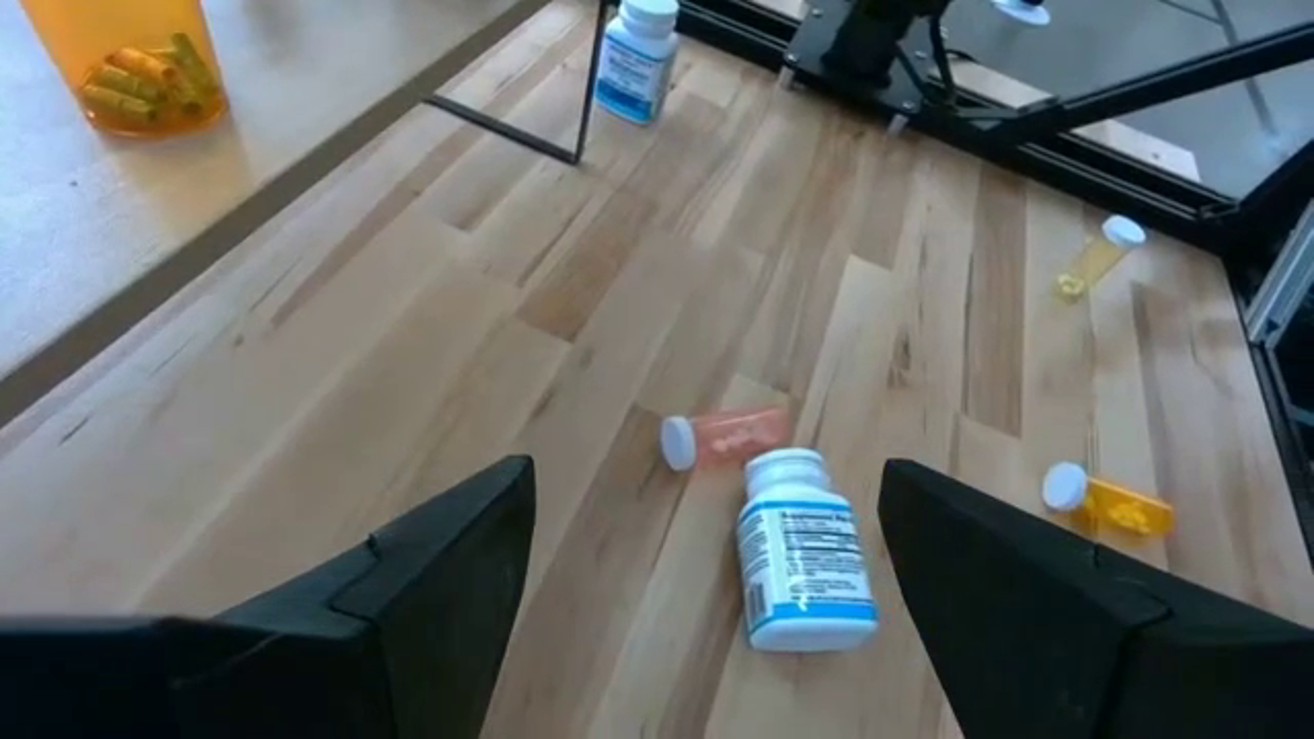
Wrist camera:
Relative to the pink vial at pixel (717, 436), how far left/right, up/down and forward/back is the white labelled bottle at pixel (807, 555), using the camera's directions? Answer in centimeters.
Right: 3.3cm, down: 4.5cm and back: 5.9cm.
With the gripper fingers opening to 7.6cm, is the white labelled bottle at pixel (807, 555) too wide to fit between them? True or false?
False.
